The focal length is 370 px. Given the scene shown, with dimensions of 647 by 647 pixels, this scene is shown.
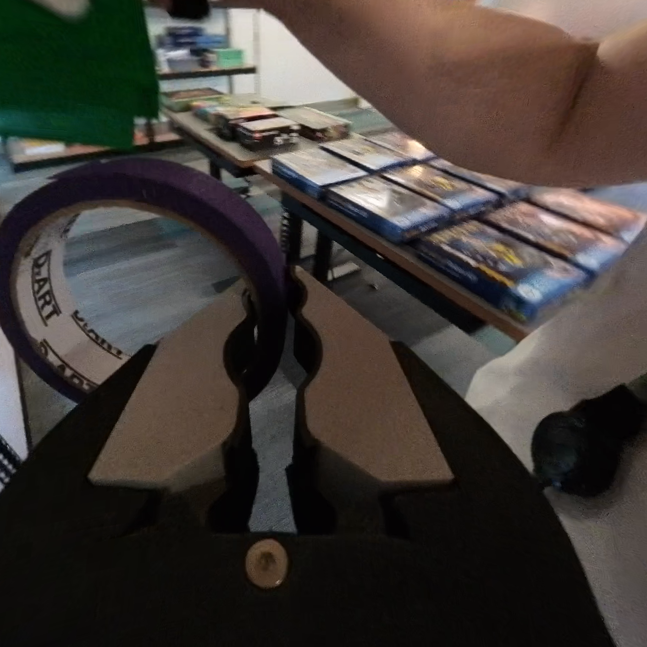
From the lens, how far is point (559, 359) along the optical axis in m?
0.26

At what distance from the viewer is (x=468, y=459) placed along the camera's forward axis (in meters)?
0.07

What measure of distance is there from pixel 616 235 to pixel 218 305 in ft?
4.44

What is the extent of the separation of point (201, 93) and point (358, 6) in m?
2.46

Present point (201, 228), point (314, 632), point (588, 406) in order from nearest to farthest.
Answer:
point (314, 632), point (201, 228), point (588, 406)

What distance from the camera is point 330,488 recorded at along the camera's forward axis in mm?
74

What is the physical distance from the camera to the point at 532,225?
114.6cm

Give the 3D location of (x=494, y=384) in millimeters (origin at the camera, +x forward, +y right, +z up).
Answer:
(346, 145, -51)

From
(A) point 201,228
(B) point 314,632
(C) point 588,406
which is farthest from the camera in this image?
(C) point 588,406

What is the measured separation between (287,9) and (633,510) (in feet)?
1.07

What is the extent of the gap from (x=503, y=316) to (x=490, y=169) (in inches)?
26.77

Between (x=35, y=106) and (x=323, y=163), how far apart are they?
127.3cm

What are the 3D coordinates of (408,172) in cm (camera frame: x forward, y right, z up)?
(139.4, 30.4, 56.7)

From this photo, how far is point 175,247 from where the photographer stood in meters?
2.21

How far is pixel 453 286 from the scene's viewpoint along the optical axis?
3.215 feet

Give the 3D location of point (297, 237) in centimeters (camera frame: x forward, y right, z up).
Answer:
(203.5, -15.8, 48.9)

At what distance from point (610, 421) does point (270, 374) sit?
0.19 metres

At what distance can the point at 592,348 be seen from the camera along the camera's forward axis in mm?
249

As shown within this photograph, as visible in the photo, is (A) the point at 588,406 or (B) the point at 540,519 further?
(A) the point at 588,406

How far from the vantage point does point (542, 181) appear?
30.3 cm

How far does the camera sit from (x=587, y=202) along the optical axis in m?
1.30

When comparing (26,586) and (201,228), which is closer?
(26,586)

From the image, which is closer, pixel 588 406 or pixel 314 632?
pixel 314 632
